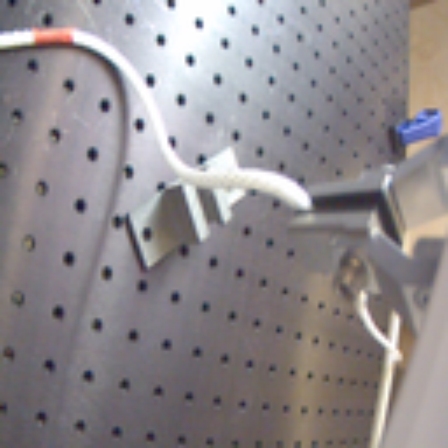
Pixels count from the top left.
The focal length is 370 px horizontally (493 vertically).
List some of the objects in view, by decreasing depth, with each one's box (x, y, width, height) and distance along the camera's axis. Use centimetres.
- blue plastic clip: [396, 108, 45, 36], 40.4 cm
- gray metal clip: [130, 147, 115, 123], 22.8 cm

